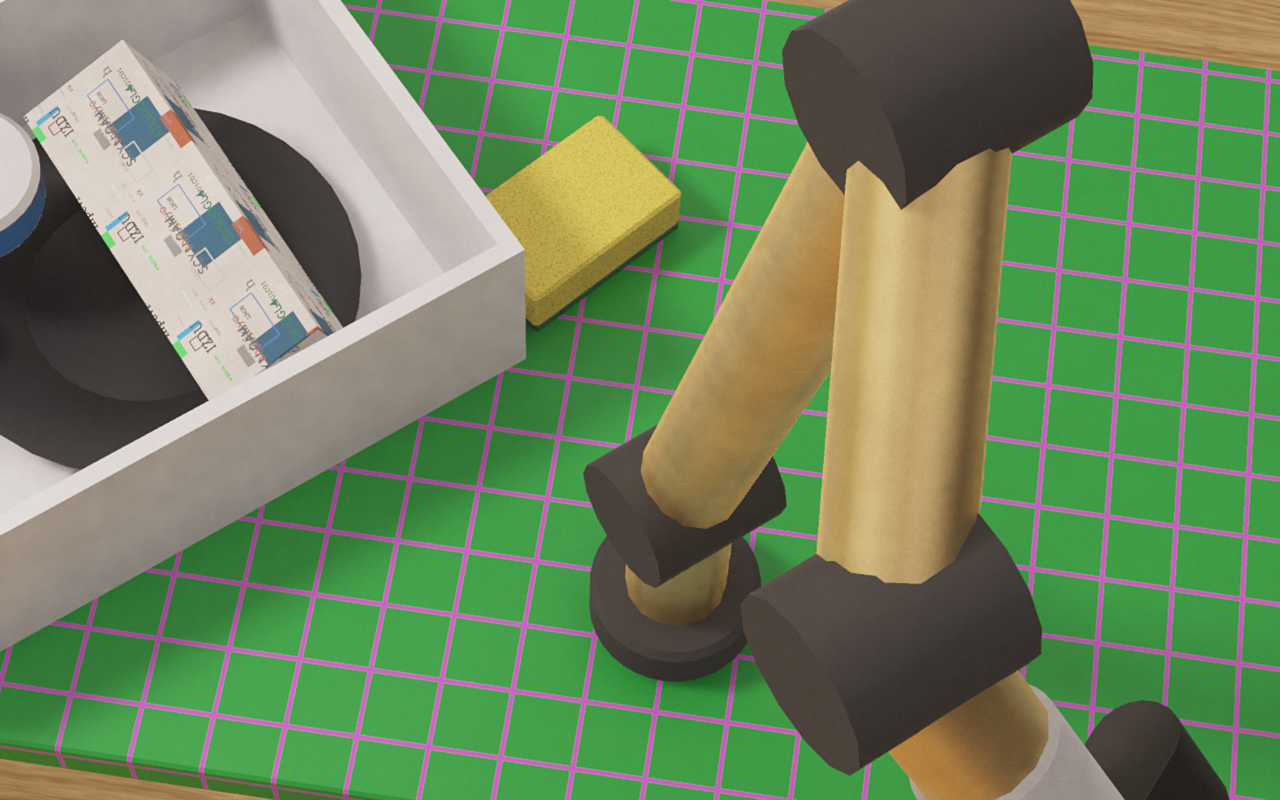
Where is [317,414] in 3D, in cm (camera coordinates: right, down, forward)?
(-17.2, 0.8, 151.6)

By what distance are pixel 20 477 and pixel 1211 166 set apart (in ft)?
2.35

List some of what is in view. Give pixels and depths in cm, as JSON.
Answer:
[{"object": "sponge", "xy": [584, 216], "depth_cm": 161.3}]

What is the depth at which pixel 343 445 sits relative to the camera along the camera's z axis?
1.56m

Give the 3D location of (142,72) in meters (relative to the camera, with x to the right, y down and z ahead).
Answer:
(-0.272, -0.179, 1.551)

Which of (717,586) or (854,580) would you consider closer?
(854,580)

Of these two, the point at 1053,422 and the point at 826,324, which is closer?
the point at 826,324

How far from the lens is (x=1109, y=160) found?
1686mm

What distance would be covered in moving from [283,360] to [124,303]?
0.525 feet

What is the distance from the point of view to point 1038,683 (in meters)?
1.53

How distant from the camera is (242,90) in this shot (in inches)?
66.45

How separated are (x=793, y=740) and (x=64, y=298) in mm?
484

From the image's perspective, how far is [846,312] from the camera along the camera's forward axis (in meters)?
0.93

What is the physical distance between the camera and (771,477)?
139.6 centimetres

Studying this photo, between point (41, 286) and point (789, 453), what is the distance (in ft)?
1.43

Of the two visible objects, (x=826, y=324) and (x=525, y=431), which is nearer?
(x=826, y=324)

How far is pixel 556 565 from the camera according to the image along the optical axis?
1.55 meters

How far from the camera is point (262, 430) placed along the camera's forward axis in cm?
149.4
